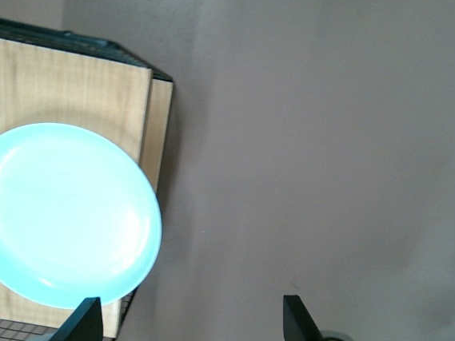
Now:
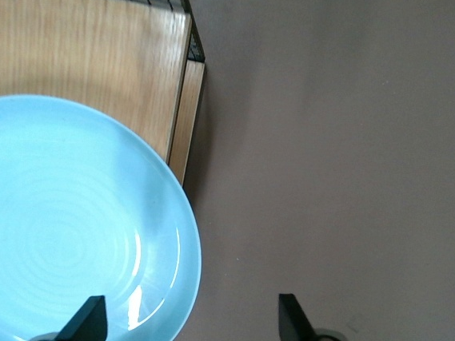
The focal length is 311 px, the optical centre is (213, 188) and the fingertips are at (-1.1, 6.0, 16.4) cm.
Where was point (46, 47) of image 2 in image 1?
[58, 90]
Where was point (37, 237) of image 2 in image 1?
[56, 212]
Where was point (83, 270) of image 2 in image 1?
[87, 234]
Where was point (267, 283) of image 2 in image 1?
[226, 251]
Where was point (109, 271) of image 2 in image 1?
[103, 235]
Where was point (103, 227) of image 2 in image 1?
[99, 206]
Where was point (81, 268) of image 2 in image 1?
[85, 233]
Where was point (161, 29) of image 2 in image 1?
[131, 78]
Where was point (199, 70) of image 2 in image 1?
[168, 88]
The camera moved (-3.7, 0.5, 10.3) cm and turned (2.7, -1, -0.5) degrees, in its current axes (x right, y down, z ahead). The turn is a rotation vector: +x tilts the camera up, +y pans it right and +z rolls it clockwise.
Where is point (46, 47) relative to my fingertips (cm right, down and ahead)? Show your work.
In image 1: (58, 90)
Lens distortion: small
Without the rotation = (58, 90) rotated by (-2.7, 1, 0.5) degrees = (68, 105)
Disparity in y = 105 - 47 = 58 px
Pixels from centre = 105 - 188 = -83 px
Depth = (focal length · move down - pixels from centre · move ahead) / disparity = (311 · 0.5 - (-83) · 10.3) / 58 = (155.5 - (-854.9)) / 58 = 1010.4 / 58 = 17.4 cm
Right of the camera = (x - centre x) · depth / focal length = (46 - 213) · 17.4 / 311 = -9.3 cm
Down from the camera = (y - centre y) · depth / focal length = (47 - 188) · 17.4 / 311 = -7.9 cm
Offset = (right, down, depth) - fingertips = (-9.3, -7.9, 17.4) - (-1.1, 6.0, 16.4) = (-8.2, -13.9, 1.0) cm
Between the fingers? no
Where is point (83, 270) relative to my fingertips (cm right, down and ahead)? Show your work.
In image 1: (87, 234)
Lens distortion: small
Without the rotation = (87, 234) rotated by (-2.7, 1, 0.5) degrees = (92, 248)
Disparity in y = 248 - 270 = -22 px
Pixels from centre = 248 - 188 = 60 px
Depth = (focal length · move down - pixels from centre · move ahead) / disparity = (311 · 0.5 - 60 · 10.3) / (-22) = (155.5 - 618) / (-22) = -462.5 / (-22) = 21.0 cm
Right of the camera = (x - centre x) · depth / focal length = (83 - 213) · 21.0 / 311 = -8.8 cm
Down from the camera = (y - centre y) · depth / focal length = (270 - 188) · 21.0 / 311 = 5.5 cm
Offset = (right, down, depth) - fingertips = (-8.8, 5.5, 21.0) - (-1.1, 6.0, 16.4) = (-7.7, -0.5, 4.6) cm
Between the fingers? no
